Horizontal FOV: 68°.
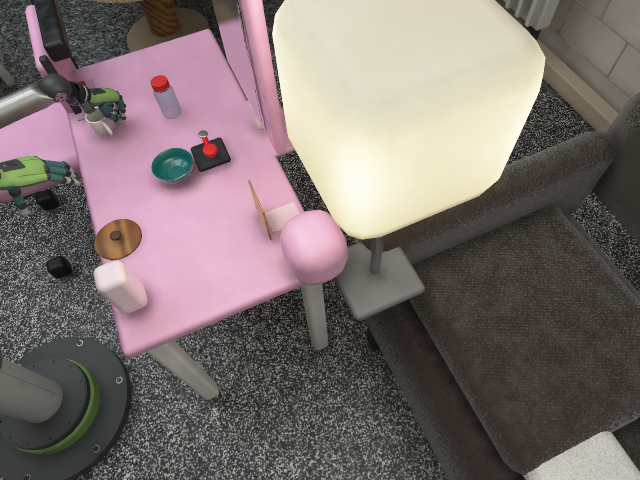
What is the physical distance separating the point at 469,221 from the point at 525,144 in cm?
129.8

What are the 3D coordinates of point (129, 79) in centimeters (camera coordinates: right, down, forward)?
(-65.3, -55.0, 161.9)

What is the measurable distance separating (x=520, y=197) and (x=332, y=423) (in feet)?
3.414

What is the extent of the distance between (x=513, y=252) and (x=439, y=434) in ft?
1.824

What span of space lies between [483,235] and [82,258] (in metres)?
1.740

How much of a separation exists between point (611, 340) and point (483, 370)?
0.351 metres

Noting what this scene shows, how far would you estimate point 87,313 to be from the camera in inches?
79.41

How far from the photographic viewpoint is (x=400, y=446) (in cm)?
170.0

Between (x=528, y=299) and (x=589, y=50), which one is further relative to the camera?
(x=589, y=50)

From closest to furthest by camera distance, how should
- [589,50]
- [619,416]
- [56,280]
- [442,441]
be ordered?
[619,416], [442,441], [56,280], [589,50]

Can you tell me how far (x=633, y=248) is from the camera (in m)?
2.051

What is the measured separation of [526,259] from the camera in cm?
136.3

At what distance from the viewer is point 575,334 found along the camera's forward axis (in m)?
1.247

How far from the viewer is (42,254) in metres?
2.175

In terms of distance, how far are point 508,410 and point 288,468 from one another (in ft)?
2.853

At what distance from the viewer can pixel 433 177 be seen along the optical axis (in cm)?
64.4

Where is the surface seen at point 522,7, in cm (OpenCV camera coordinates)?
(97.4, -111.8, 227.3)

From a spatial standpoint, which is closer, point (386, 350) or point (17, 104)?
point (17, 104)

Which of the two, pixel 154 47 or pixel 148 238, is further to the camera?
pixel 154 47

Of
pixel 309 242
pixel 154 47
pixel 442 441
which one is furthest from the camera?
pixel 154 47

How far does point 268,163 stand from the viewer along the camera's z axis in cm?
140.6

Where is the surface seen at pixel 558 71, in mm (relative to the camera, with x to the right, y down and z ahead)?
(1248, -882, 2474)

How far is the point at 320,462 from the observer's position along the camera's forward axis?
66.37 inches
